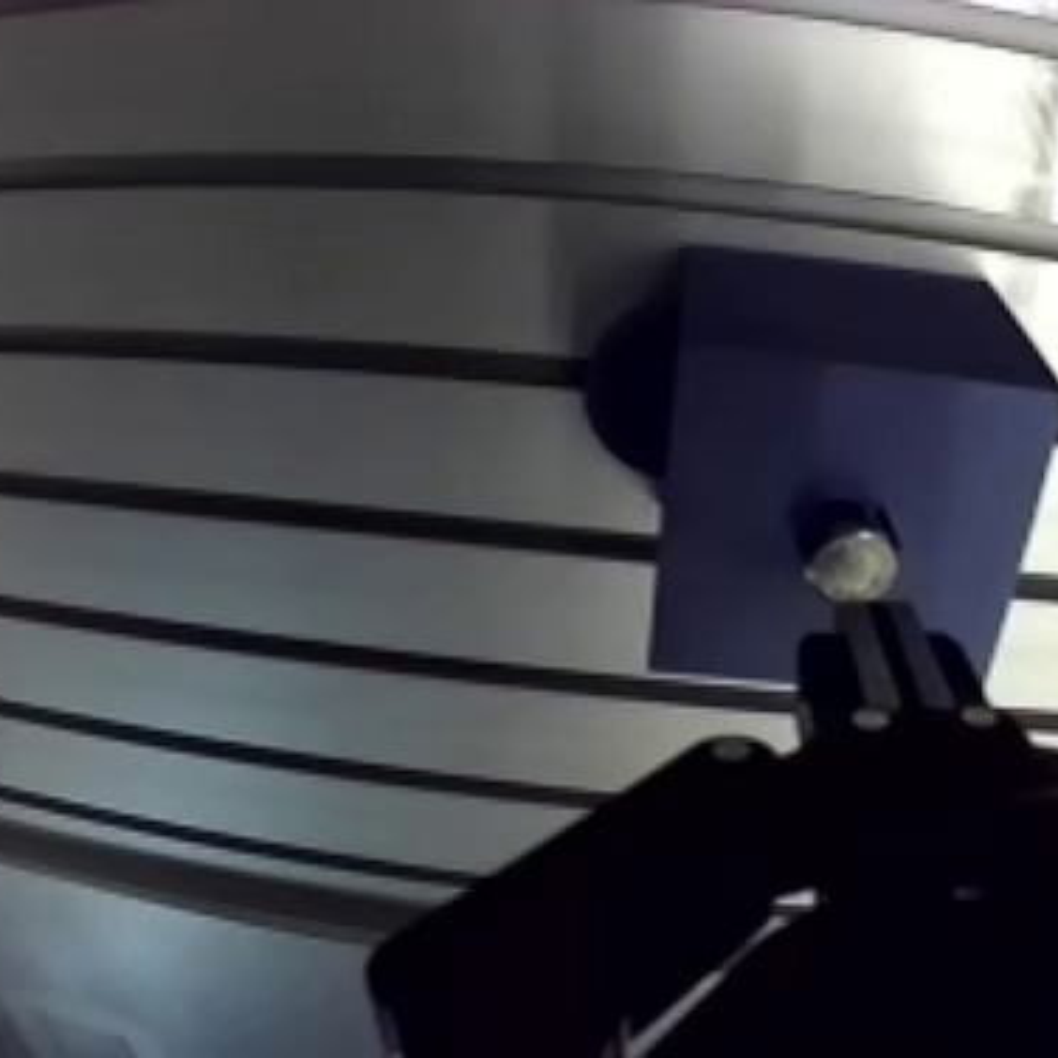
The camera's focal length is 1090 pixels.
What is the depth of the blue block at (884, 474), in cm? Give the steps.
Actual size ≈ 7.3 cm
Endpoints: (666, 459), (1040, 486)
Apparent size = sqrt((1040 - 666)^2 + (486 - 459)^2) = 375 px
Depth = focal length * actual size / apparent size = 1090 * 7.3 / 375 = 21.2 cm
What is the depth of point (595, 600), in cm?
30.8
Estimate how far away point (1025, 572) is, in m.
0.299
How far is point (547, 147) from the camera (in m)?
0.240
